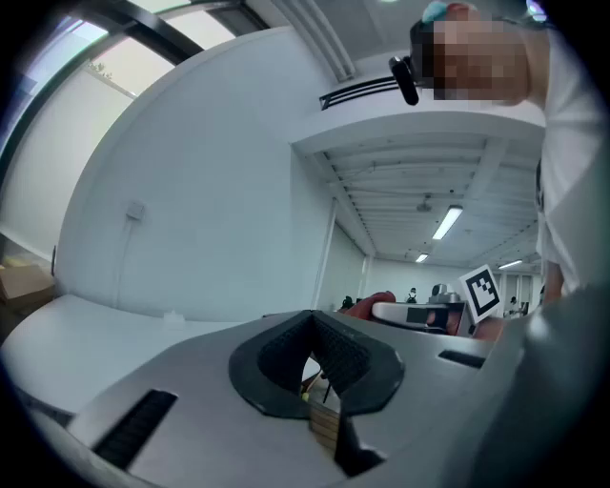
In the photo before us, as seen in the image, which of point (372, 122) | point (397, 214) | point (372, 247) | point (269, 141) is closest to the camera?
point (372, 122)

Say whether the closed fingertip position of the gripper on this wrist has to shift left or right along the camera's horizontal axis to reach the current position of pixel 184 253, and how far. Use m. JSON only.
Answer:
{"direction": "left", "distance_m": 0.697}

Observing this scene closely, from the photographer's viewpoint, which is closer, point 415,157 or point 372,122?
point 372,122

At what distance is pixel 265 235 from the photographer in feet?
3.787

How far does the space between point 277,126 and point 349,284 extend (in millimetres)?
3503

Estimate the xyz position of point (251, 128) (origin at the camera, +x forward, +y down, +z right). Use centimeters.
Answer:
(91.0, -88.9, -43.1)

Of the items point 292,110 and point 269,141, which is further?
point 292,110

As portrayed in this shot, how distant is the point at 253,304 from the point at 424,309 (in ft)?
3.869

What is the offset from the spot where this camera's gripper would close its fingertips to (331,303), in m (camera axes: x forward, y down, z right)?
(2.607, 1.185, 0.490)

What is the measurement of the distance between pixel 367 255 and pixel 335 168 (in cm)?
362.0

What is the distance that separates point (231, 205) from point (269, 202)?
0.344 m

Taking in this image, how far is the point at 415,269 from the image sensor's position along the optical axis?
13.231 feet

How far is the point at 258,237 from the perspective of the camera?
3.621ft

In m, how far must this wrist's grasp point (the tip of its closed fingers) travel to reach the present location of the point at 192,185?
0.945

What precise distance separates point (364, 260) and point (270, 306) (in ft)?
13.466

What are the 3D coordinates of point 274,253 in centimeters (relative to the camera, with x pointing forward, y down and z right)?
(124.7, 10.0, -28.5)

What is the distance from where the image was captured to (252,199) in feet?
3.351

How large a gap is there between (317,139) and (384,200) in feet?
5.020

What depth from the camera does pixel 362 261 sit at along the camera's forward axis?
176.24 inches

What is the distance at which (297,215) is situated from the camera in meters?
1.485

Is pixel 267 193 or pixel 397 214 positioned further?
pixel 397 214

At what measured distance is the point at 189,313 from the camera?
67.5 cm

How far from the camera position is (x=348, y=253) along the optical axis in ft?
10.821

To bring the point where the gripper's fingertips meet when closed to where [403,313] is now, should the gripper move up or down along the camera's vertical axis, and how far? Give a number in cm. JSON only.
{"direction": "down", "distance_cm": 4.5}

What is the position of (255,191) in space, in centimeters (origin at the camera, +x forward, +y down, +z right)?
(103.9, -39.1, -38.8)

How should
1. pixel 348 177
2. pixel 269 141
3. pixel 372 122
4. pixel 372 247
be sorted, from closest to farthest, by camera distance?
1. pixel 372 122
2. pixel 269 141
3. pixel 348 177
4. pixel 372 247

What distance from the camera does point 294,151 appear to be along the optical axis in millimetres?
1350
